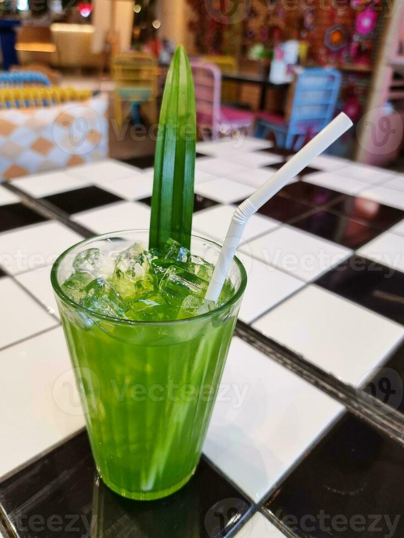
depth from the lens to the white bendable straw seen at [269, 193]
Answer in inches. 10.0
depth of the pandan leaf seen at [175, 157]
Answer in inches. 12.8
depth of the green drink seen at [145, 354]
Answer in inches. 10.7
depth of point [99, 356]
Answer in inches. 11.0
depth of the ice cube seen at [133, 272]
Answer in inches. 12.4
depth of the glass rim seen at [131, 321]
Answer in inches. 10.2
